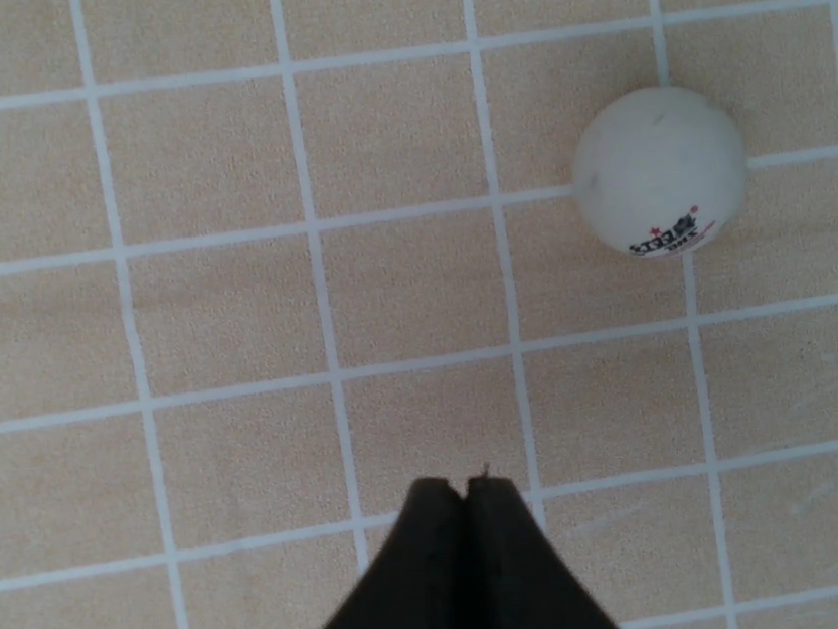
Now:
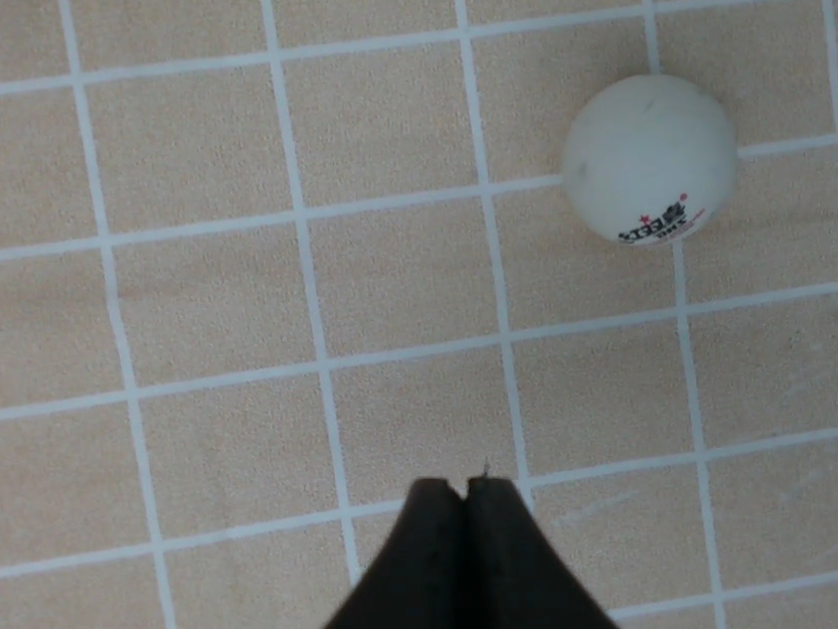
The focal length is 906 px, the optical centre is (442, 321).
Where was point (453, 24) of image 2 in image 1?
[462, 36]
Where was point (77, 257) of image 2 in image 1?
[92, 268]
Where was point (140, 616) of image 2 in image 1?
[152, 626]
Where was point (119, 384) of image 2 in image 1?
[133, 395]
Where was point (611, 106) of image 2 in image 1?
[621, 118]
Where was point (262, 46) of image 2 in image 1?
[273, 59]
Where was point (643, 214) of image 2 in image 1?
[653, 227]
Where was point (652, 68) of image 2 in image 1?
[661, 80]
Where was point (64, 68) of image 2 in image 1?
[78, 81]
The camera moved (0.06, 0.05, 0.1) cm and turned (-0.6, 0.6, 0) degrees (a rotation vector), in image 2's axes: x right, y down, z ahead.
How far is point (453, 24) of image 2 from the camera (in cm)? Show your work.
In image 1: (462, 36)
Lens distortion: small
With the camera's turn undone = (462, 36) rotated by (0.6, -0.6, 0) degrees = (453, 26)
Parallax in y = 26 - 24 = 2 px, too small to triangulate
Depth ≈ 22.8 cm
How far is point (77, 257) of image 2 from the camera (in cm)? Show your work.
In image 1: (92, 268)
Lens distortion: small
With the camera's turn undone = (92, 268) rotated by (0.6, -0.6, 0) degrees = (81, 258)
Parallax in x = 81 - 77 = 4 px, too small to triangulate
Depth ≈ 22.3 cm
